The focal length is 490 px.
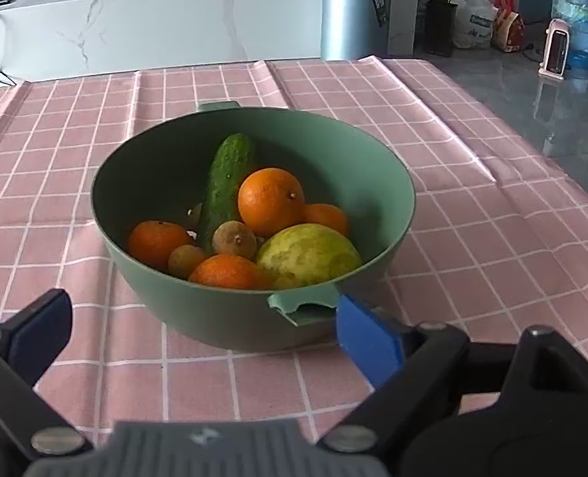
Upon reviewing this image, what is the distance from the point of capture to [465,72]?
1.85 metres

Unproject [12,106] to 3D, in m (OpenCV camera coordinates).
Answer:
(-0.354, -0.164, 0.545)

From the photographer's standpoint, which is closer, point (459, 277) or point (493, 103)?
point (459, 277)

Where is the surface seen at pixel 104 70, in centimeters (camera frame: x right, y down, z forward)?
(-69.5, -62.0, 167.8)

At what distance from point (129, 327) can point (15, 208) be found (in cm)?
17.8

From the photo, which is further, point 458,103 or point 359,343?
point 458,103

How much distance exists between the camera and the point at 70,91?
1.922ft

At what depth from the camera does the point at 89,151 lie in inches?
18.45

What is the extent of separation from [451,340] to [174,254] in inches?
8.33

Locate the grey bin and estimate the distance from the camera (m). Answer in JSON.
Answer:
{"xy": [355, 10], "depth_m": 1.541}

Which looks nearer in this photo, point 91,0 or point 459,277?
point 459,277

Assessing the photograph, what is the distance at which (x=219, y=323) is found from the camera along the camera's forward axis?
0.25m

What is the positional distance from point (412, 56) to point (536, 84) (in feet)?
1.79

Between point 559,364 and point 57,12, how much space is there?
1856 millimetres

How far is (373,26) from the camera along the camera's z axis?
5.184 feet

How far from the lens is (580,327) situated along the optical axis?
313 mm

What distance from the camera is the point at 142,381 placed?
27.1 centimetres

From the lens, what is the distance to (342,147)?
1.182ft
